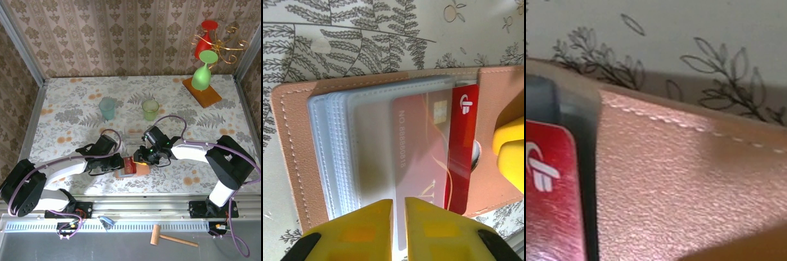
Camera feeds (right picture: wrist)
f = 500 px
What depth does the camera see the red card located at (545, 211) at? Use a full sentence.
Seen from the camera, the red card located at (545, 211) lies at a depth of 100 millimeters.
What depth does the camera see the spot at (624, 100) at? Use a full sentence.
Seen from the camera, the spot at (624, 100) lies at a depth of 87 millimeters.
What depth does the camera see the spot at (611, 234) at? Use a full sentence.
Seen from the camera, the spot at (611, 234) lies at a depth of 96 millimeters.
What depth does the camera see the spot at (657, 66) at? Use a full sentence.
Seen from the camera, the spot at (657, 66) lies at a depth of 95 millimeters.
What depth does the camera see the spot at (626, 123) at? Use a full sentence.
Seen from the camera, the spot at (626, 123) lies at a depth of 87 millimeters.
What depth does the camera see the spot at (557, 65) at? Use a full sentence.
Seen from the camera, the spot at (557, 65) lies at a depth of 107 millimeters.
